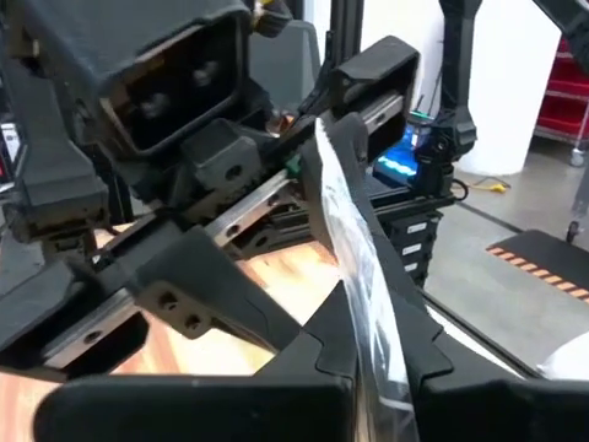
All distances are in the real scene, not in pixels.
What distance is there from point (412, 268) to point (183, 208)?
672 mm

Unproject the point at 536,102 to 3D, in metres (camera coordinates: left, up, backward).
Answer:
(-1.856, 0.906, -2.945)

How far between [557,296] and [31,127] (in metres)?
1.950

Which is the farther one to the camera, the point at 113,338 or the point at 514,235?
the point at 514,235

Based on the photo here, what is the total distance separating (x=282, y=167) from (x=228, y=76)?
4.3cm

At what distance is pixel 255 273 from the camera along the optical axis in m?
0.552

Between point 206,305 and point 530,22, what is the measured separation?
3.363 m

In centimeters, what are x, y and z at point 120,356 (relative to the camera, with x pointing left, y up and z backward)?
(7.1, -5.5, -16.4)

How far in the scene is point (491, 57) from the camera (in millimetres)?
2793

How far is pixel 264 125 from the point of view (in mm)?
157

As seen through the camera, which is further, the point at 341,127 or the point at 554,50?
the point at 554,50

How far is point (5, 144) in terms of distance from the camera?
2930mm

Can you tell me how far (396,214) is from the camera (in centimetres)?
69.3

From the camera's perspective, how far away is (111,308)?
0.453 ft

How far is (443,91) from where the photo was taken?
681 millimetres

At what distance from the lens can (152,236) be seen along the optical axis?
0.459 feet
